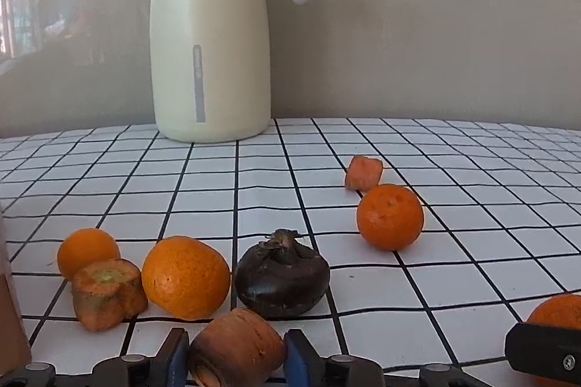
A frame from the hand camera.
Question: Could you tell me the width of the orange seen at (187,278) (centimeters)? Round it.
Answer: 4 centimeters, roughly.

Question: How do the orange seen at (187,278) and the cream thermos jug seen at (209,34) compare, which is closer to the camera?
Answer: The closer one is the orange.

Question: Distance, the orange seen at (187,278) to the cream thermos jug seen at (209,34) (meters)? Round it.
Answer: The distance is about 0.31 meters.

